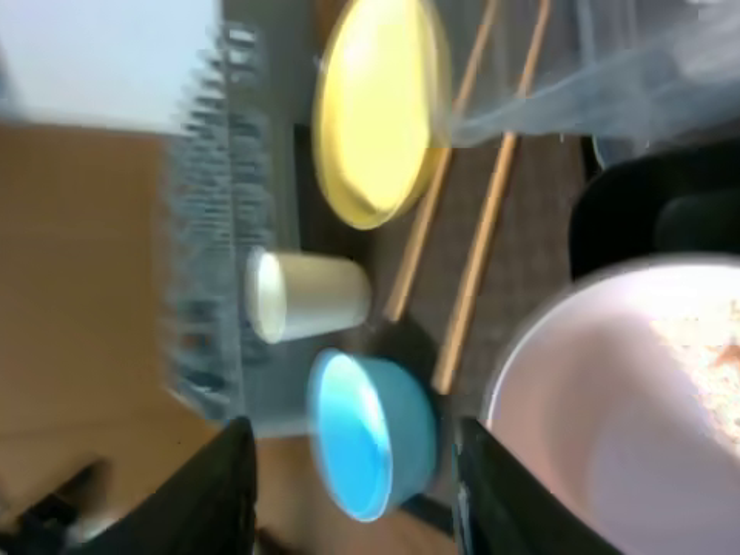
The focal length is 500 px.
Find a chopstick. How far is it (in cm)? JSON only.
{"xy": [461, 318], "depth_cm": 31.8}
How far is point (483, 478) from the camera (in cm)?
7.1
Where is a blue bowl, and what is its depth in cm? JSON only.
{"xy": [369, 483], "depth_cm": 39.3}
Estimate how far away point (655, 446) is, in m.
0.186
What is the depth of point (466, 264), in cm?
31.4
